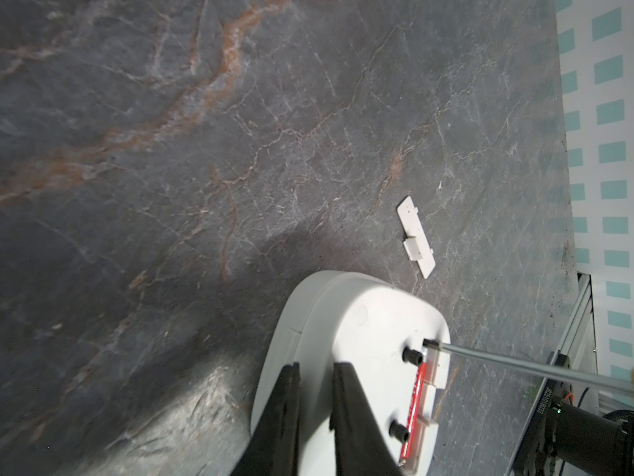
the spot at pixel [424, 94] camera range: 0.19 meters
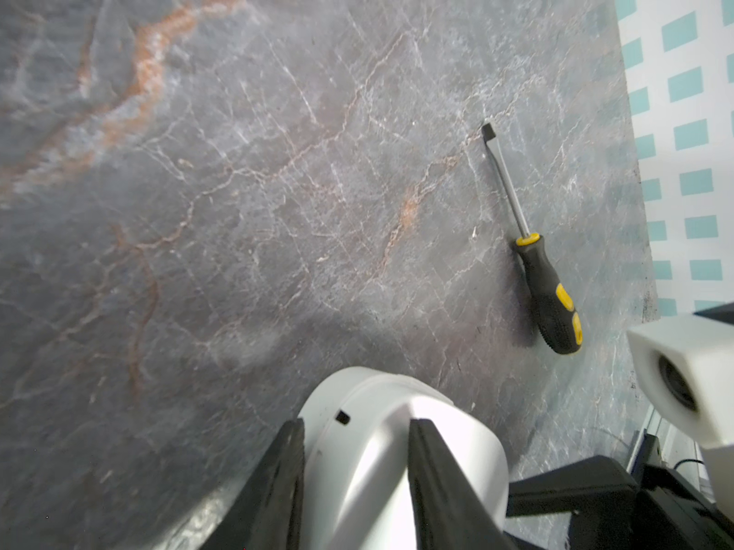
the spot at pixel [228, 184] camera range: 0.10 meters
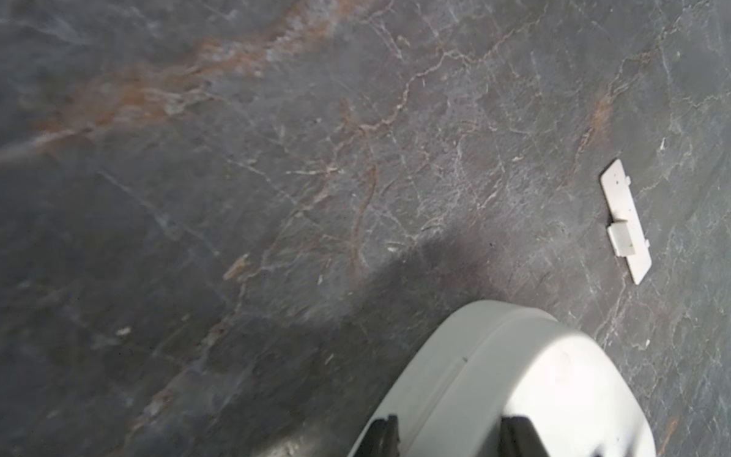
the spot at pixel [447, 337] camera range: 0.12 meters
